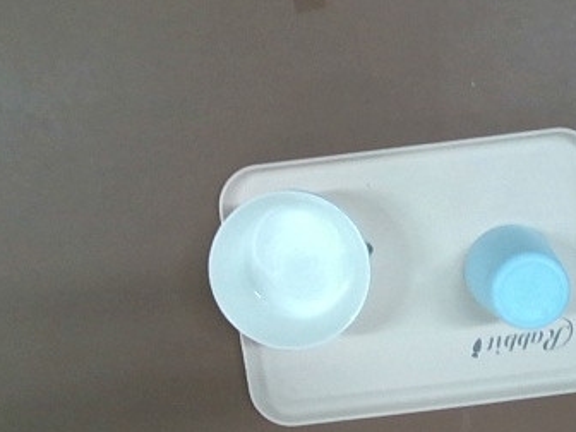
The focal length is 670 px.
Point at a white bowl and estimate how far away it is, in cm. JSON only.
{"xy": [287, 254], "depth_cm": 52.8}
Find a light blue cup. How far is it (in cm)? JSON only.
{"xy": [516, 276], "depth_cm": 45.8}
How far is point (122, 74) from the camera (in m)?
0.521
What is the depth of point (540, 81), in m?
0.524
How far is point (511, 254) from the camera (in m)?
0.463
